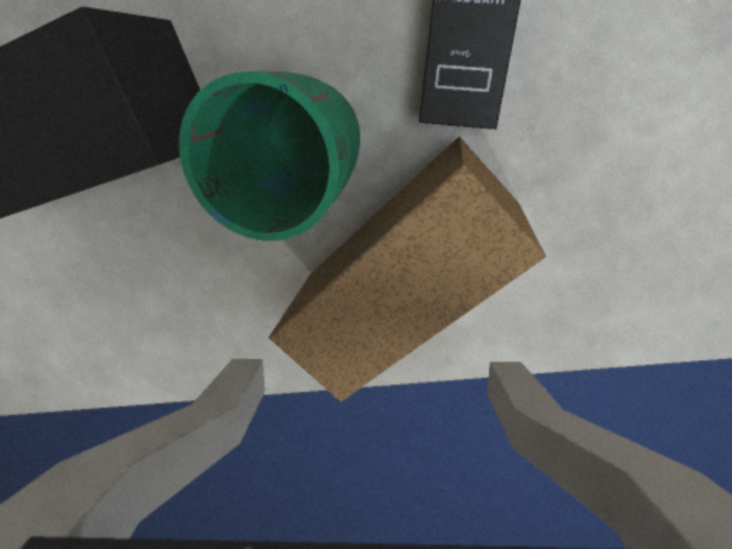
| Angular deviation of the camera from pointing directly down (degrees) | 27 |
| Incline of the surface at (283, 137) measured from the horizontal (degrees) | 0 |
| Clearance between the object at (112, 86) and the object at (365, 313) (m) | 0.08 |
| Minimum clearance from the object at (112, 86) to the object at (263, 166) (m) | 0.02 |
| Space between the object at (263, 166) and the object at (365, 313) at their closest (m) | 0.02 |
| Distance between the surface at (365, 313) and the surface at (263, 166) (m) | 0.08 |
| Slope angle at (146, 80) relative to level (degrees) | 90 |
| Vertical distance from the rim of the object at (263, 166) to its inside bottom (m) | 0.06 |
